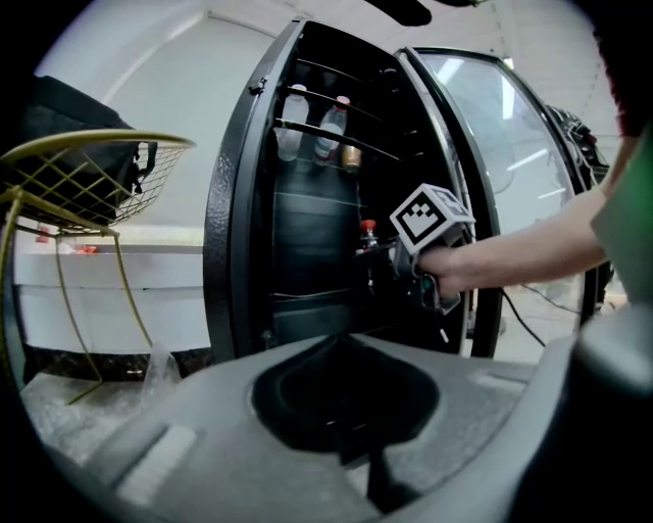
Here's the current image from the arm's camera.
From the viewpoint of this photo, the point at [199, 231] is 558 mm away.
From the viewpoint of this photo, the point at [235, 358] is 89 mm away.
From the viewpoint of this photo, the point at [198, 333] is 364 mm away.
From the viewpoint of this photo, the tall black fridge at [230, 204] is 94 mm away.
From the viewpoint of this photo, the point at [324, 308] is 303 mm away.
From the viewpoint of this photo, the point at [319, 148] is 380 mm away.
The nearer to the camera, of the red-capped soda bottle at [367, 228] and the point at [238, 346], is the point at [238, 346].
